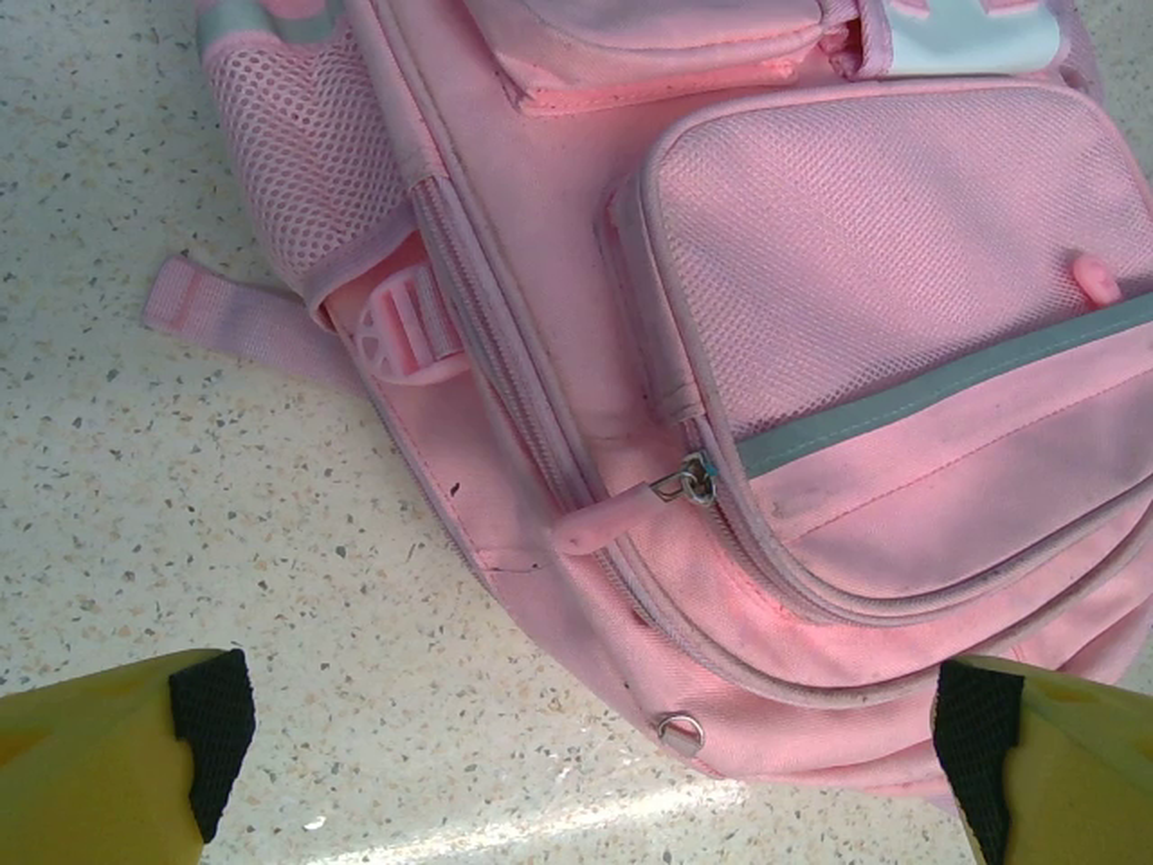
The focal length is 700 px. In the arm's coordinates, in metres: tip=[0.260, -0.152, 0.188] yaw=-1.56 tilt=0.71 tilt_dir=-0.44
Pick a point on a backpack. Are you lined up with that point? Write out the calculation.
Backpack: at (739, 310)
Going straight down, the gripper lands at: (418, 592)
Offset right in the picture ≈ 0.063 m
Offset up in the picture ≈ 0.078 m
Picture right, in the arm's axes = (cos(yaw), sin(yaw)) = (cos(-1.56), sin(-1.56)) = (0.011, -1.000)
Picture up, in the arm's axes = (-sin(yaw), cos(yaw)) = (1.000, 0.011)
Move = offset right × picture right + offset up × picture up = 0.063 × (0.011, -1.000) + 0.078 × (1.000, 0.011) = (0.079, -0.062) m
New position = tip + move = (0.260, -0.152) + (0.079, -0.062) = (0.339, -0.214) m
Distance to move = √(0.079² + (-0.062)²) = 0.100 m
Lined up (within 0.02 m)? 0.100 ≥ 0.02, so no
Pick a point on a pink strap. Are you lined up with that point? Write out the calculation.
Pink strap: at (249, 323)
Going straight down, the gripper lands at: (418, 592)
Offset right in the picture ≈ -0.063 m
Offset up in the picture ≈ 0.095 m
Picture right, in the arm's axes = (cos(yaw), sin(yaw)) = (cos(-1.56), sin(-1.56)) = (0.011, -1.000)
Picture up, in the arm's axes = (-sin(yaw), cos(yaw)) = (1.000, 0.011)
Move = offset right × picture right + offset up × picture up = -0.063 × (0.011, -1.000) + 0.095 × (1.000, 0.011) = (0.094, 0.064) m
New position = tip + move = (0.260, -0.152) + (0.094, 0.064) = (0.354, -0.088) m
Distance to move = √(0.094² + 0.064²) = 0.114 m
Lined up (within 0.02 m)? 0.114 ≥ 0.02, so no
